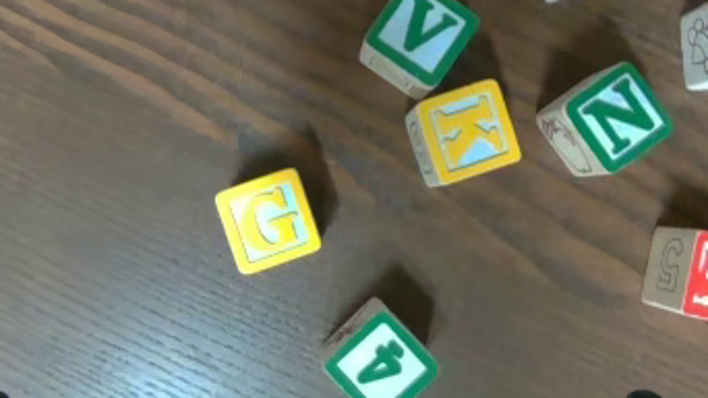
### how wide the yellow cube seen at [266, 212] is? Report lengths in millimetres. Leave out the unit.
30

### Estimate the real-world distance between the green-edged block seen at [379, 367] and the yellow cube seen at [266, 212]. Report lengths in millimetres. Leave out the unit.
66

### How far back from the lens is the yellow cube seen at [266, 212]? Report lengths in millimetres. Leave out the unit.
233

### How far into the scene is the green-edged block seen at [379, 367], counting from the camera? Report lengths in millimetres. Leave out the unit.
232

